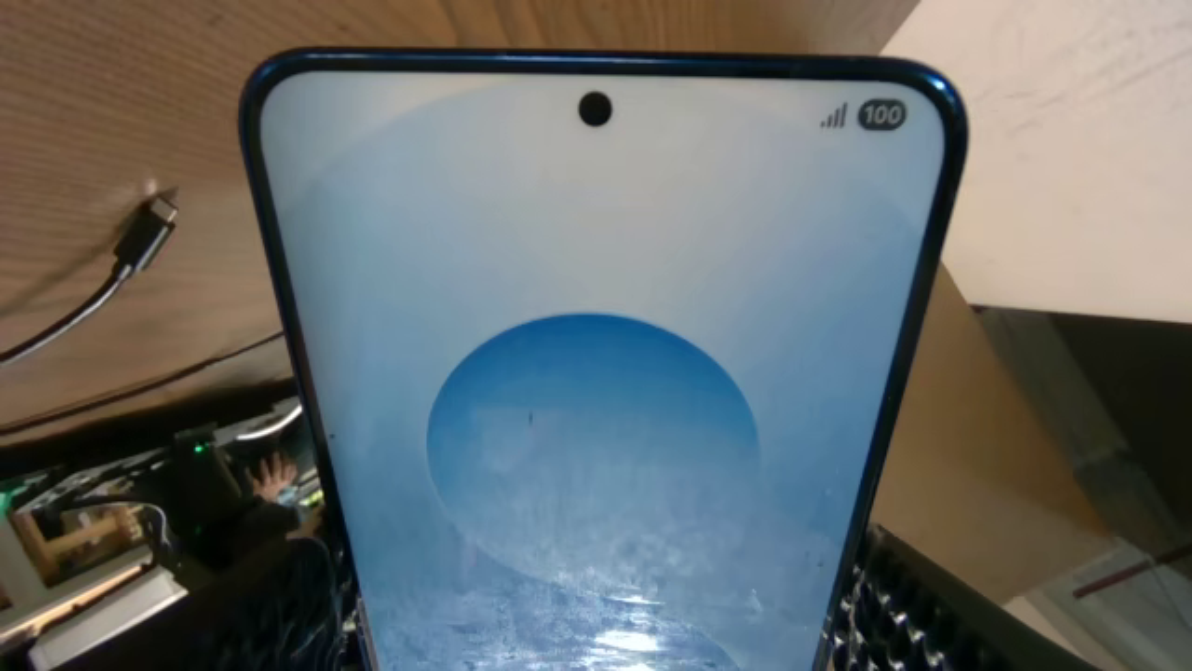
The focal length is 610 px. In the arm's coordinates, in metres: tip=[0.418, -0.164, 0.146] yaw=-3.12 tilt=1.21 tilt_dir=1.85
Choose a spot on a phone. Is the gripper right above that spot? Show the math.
Phone: at (602, 243)
Where the gripper would land: (594, 550)
Gap right in the image: about 0.026 m
Gap up in the image: about 0.023 m
Image right, in the arm's axes = (cos(yaw), sin(yaw)) = (cos(-3.12), sin(-3.12)) = (-1.000, -0.022)
Image up, in the arm's axes = (-sin(yaw), cos(yaw)) = (0.022, -1.000)
Move = gap right * image right + gap up * image up = 0.026 * (-1.000, -0.022) + 0.023 * (0.022, -1.000) = (-0.025, -0.024) m
Target = tip + move = (0.418, -0.164) + (-0.025, -0.024) = (0.393, -0.188) m
Distance to move = sqrt((-0.025)^2 + (-0.024)^2) = 0.035 m
Lined up (within 0.02 m)? 0.035 >= 0.02, so no
